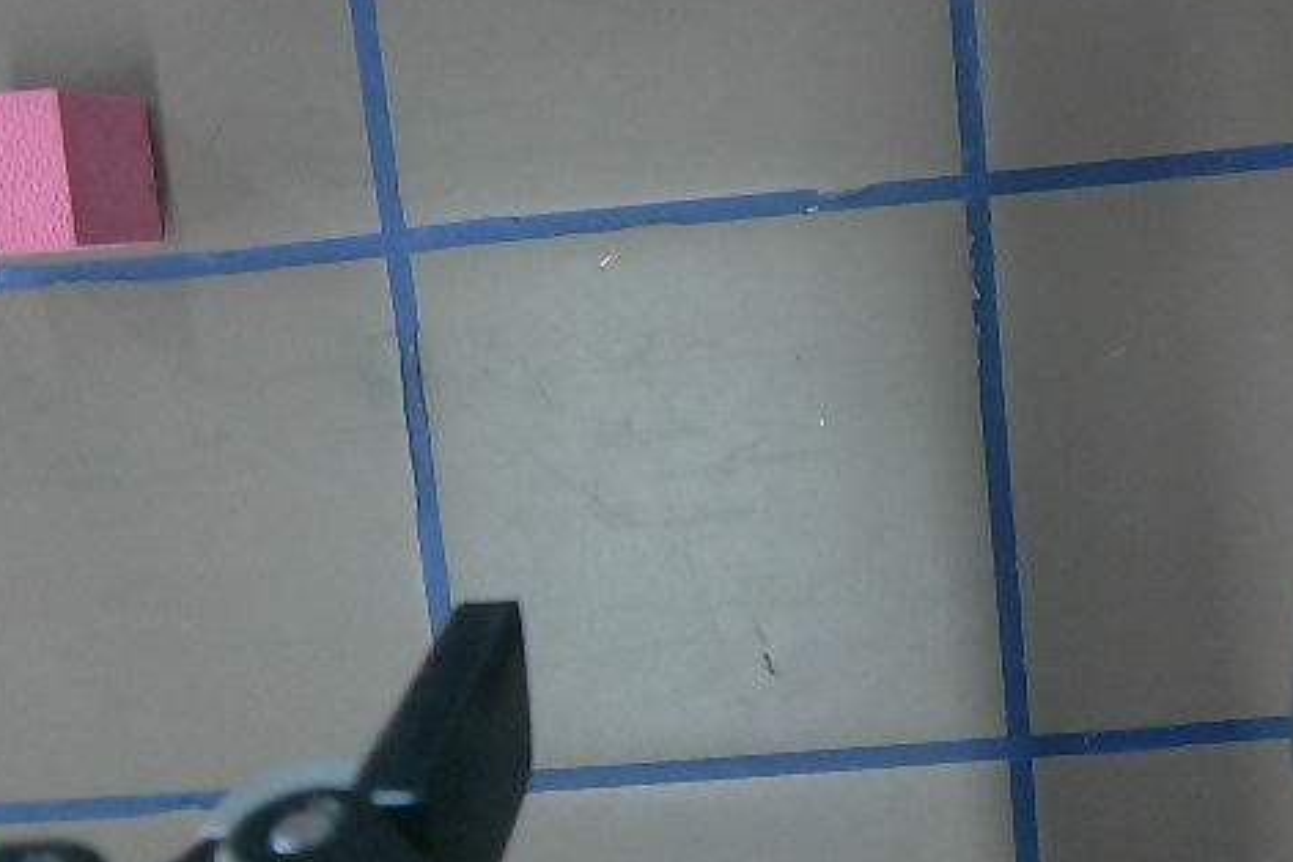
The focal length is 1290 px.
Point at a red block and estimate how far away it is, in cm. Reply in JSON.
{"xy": [23, 171], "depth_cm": 47.6}
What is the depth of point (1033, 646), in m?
0.538
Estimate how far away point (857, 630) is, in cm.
54.0
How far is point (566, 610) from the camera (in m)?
0.546
